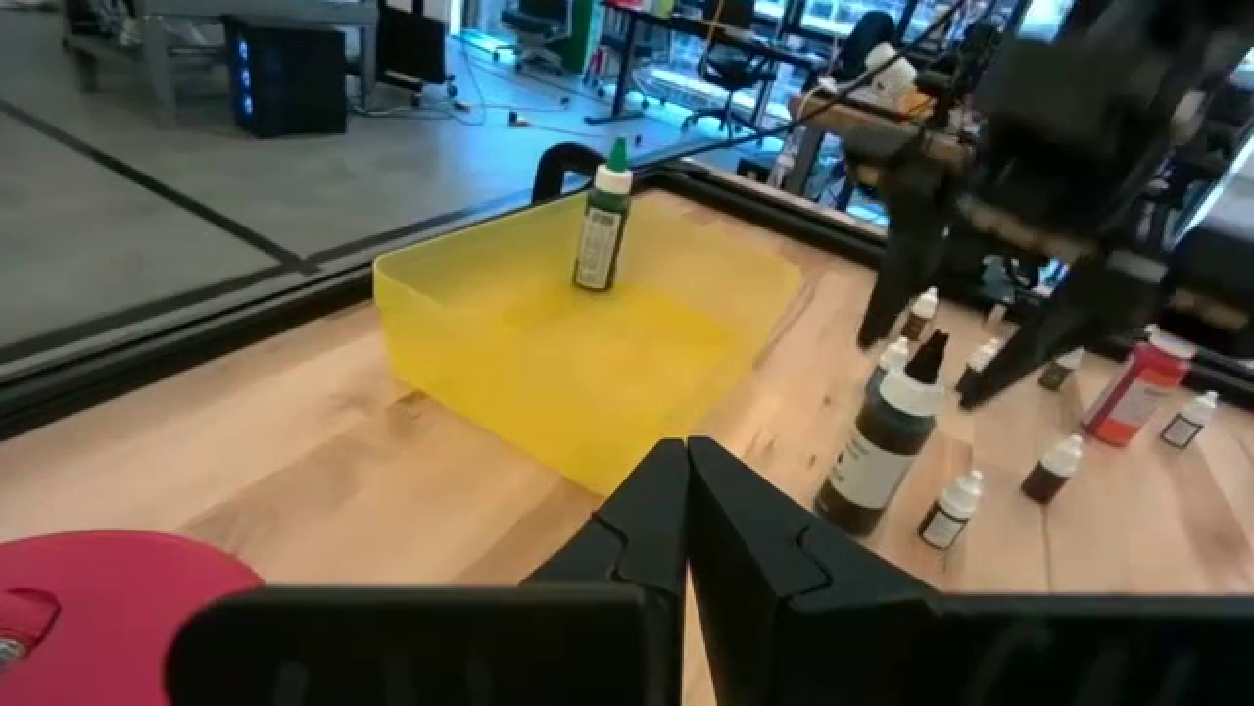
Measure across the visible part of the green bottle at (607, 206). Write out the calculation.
Physical size: about 12.0 cm
Endpoints: (590, 291), (622, 137)
Size in pixels = sqrt((622 - 590)^2 + (291 - 137)^2) = 157 px
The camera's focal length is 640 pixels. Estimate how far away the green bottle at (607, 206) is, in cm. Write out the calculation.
Distance from the camera = focal length * physical size / size in pixels = 640 * 12.0 / 157 = 48.9 cm
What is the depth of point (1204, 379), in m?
0.623
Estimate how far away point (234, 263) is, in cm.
206.7
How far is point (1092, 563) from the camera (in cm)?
36.4
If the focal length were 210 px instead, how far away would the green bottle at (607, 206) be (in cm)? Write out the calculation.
Distance from the camera = focal length * physical size / size in pixels = 210 * 12.0 / 157 = 16.1 cm
